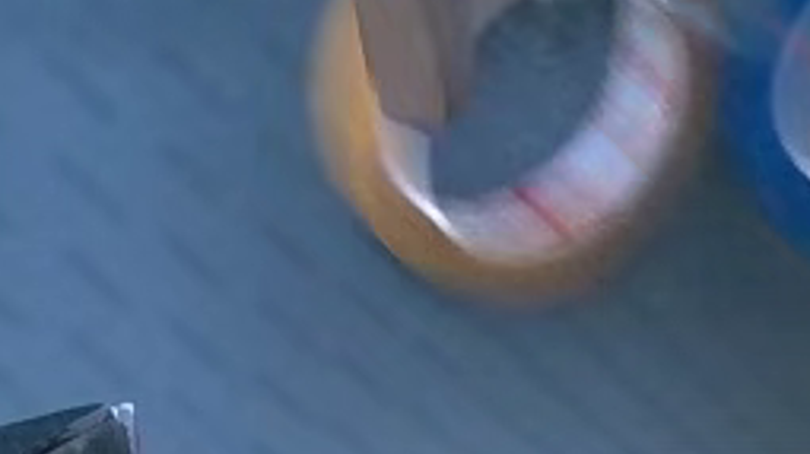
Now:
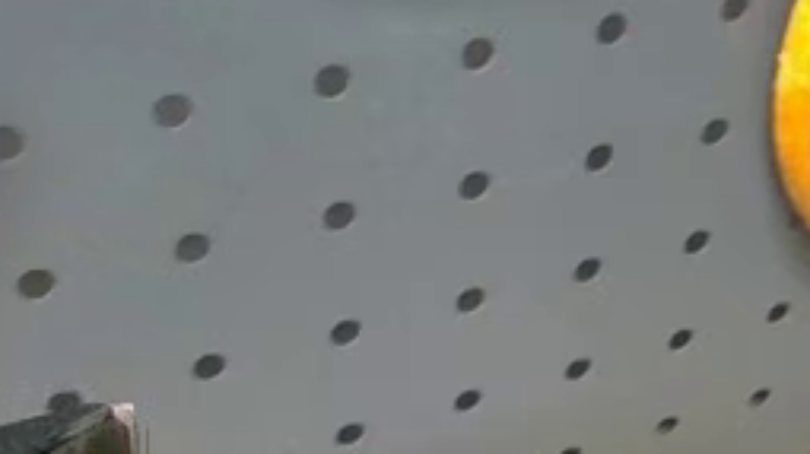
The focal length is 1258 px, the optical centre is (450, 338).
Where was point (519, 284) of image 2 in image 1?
[134, 277]
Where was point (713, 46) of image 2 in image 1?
[273, 96]
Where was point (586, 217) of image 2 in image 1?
[185, 226]
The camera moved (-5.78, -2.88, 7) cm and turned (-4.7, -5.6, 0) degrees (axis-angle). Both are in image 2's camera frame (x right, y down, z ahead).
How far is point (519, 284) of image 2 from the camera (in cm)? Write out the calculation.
In image 1: (134, 277)
Lens distortion: small
Corrected for the turn = (134, 277) rotated by (4.7, 5.6, 0) degrees = (260, 175)
Disparity in x = 260 − 519 = -259 px
Pixels from centre = 260 − 450 = -190 px
Depth = (focal length × move right − pixels from centre × move ahead) ÷ disparity = (1258 × (-5.78) − (-190) × 7) ÷ (-259) = (-7271.24 − (-1330)) ÷ (-259) = -5941.24 ÷ (-259) = 22.9 cm
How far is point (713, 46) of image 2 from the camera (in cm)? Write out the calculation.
In image 1: (273, 96)
Lens distortion: small
Corrected for the turn = (273, 96) rotated by (4.7, 5.6, 0) degrees = (395, -10)
Disparity in x = 395 − 713 = -318 px
Pixels from centre = 395 − 450 = -55 px
Depth = (focal length × move right − pixels from centre × move ahead) ÷ disparity = (1258 × (-5.78) − (-55) × 7) ÷ (-318) = (-7271.24 − (-385)) ÷ (-318) = -6886.24 ÷ (-318) = 21.7 cm
